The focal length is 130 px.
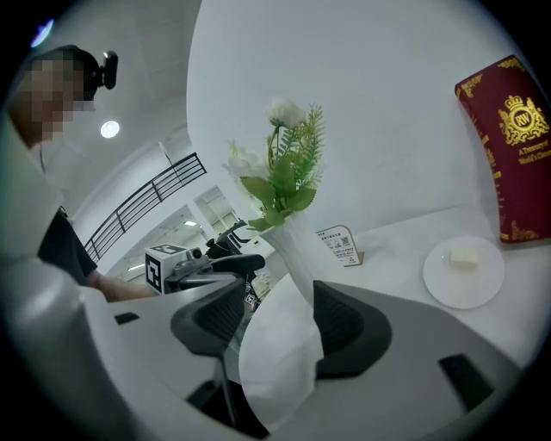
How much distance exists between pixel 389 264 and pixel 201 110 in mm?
1943

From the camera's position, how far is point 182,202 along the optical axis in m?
3.03

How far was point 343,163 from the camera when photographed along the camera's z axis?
1.313 ft

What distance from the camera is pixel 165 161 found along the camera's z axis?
3.17 m

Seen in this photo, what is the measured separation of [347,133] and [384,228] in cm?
32.0

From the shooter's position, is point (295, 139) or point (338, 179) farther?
point (338, 179)

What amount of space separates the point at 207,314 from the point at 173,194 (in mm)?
4125

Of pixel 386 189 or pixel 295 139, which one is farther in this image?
pixel 386 189

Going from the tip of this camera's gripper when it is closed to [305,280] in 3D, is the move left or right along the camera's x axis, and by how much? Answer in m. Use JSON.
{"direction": "right", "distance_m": 0.051}

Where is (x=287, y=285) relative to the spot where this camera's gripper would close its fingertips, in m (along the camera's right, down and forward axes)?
(0.045, 0.193, 0.326)

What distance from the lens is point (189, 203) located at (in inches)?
121.88

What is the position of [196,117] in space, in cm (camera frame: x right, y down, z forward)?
(-109.5, -136.5, 134.9)

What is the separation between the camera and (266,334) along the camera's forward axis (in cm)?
27.1

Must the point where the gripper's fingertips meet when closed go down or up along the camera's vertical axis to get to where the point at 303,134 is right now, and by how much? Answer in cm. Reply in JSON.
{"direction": "up", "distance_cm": 14.5}

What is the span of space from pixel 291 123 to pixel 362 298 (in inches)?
6.44

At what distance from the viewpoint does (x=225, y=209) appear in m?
4.00

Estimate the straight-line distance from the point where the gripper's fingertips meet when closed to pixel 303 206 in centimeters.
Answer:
8.7

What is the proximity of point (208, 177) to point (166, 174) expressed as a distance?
135.7 cm

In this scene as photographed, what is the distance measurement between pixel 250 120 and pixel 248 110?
0.06m

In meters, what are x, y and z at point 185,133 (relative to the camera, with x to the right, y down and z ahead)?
(-2.942, -2.688, 3.251)

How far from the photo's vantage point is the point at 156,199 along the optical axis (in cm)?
288.6

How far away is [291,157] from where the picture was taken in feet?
0.45

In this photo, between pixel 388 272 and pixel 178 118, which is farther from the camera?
pixel 178 118

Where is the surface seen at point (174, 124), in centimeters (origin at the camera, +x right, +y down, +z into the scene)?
(-320.7, -290.7, 290.7)

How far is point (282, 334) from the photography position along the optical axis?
0.25m

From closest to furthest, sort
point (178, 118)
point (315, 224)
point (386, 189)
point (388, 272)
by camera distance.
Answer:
point (388, 272)
point (386, 189)
point (315, 224)
point (178, 118)

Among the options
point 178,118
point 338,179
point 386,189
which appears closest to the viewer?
point 386,189
